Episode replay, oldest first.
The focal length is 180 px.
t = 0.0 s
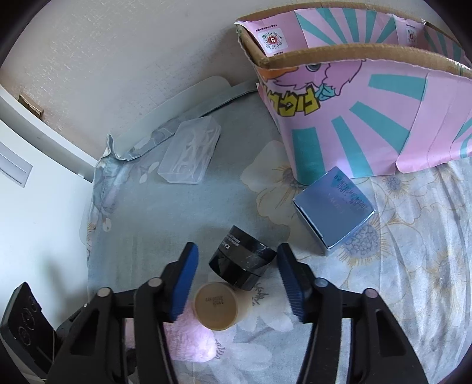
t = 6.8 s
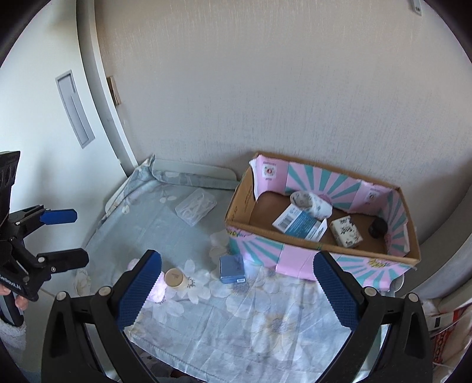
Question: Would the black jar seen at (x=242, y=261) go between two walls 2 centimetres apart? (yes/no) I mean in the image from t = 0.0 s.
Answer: No.

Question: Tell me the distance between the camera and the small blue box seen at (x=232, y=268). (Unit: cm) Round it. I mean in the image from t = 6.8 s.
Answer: It's about 27 centimetres away.

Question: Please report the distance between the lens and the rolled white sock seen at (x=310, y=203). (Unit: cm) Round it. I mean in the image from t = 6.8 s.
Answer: It's roughly 32 centimetres from the lens.

